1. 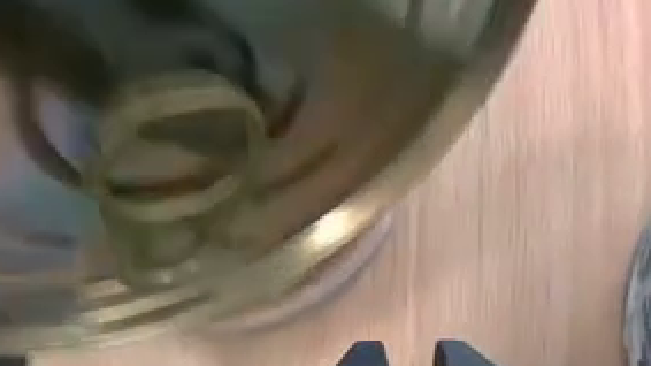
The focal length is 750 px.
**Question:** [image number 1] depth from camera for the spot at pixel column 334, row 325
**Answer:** Around 6.5 in.

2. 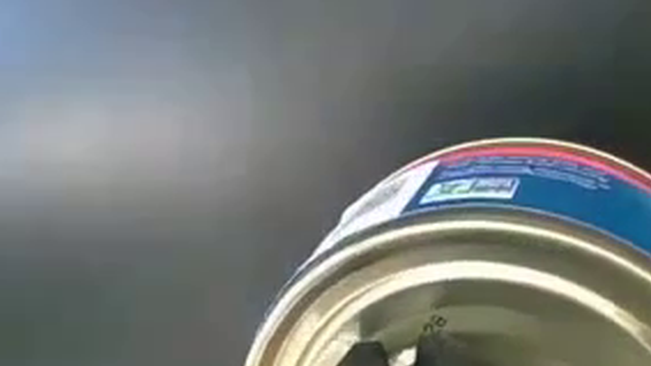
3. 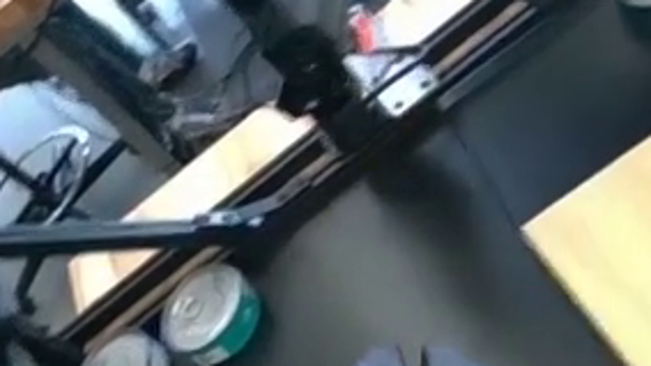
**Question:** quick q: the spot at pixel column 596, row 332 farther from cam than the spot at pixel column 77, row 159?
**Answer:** No.

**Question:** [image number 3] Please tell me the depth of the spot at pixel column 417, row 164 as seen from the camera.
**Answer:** Around 26.0 in.

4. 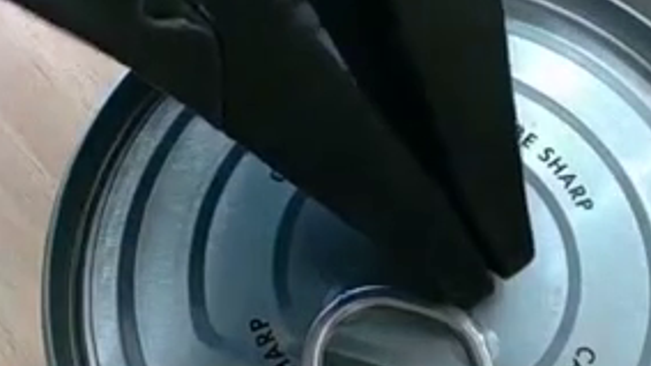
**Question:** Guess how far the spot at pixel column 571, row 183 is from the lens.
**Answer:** Around 3.6 in.

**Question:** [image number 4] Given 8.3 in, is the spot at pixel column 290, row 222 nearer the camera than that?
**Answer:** Yes.

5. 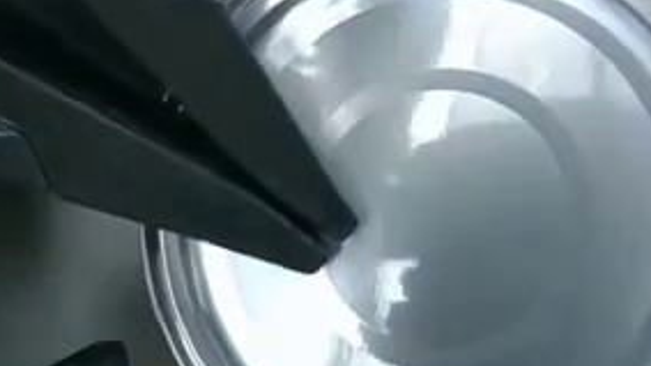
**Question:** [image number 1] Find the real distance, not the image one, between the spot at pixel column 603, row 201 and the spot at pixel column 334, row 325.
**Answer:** Around 2.7 in.

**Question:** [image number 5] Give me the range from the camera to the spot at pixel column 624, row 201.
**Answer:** Around 4.1 in.

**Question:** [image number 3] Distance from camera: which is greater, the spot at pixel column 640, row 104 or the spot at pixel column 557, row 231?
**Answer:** The spot at pixel column 640, row 104.

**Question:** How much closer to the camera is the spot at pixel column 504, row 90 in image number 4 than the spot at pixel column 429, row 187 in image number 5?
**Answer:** 1.3 in.

